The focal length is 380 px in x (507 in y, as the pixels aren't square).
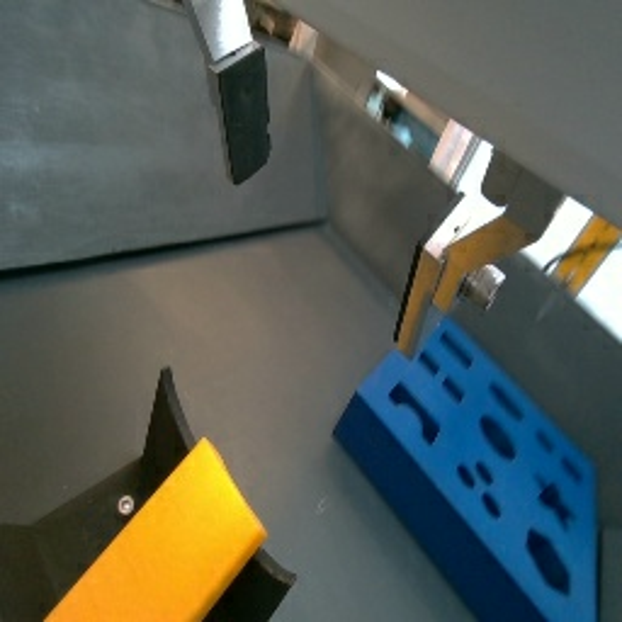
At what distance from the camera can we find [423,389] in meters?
0.39

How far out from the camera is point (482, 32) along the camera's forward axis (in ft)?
0.21

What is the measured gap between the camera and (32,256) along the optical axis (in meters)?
0.32

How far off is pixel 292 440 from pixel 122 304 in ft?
0.60

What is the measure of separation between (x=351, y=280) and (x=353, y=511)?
0.29m

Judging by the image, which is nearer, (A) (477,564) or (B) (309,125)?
(A) (477,564)

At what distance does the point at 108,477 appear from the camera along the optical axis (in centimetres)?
24.9

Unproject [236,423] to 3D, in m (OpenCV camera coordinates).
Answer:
(-0.058, 0.073, 0.328)

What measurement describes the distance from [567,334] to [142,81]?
0.56 metres

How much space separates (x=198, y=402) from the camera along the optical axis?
32.4 cm

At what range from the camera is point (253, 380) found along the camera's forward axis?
366mm

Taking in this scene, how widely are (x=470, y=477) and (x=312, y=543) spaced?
0.505 ft

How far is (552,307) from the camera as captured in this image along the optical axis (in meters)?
0.48

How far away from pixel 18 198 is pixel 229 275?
0.674 ft

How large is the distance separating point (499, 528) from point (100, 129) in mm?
458

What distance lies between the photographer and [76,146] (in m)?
0.35

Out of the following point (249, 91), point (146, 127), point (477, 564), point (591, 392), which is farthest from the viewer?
point (591, 392)

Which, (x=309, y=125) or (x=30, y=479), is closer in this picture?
(x=30, y=479)

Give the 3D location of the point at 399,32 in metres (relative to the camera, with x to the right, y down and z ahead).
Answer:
(0.019, -0.042, 0.075)

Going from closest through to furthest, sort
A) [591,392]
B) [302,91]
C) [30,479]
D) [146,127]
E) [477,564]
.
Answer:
[30,479] → [477,564] → [146,127] → [591,392] → [302,91]

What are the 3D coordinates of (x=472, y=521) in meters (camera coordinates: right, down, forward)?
(0.138, 0.129, 0.306)

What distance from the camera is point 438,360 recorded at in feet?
1.43

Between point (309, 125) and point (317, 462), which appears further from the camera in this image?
point (309, 125)
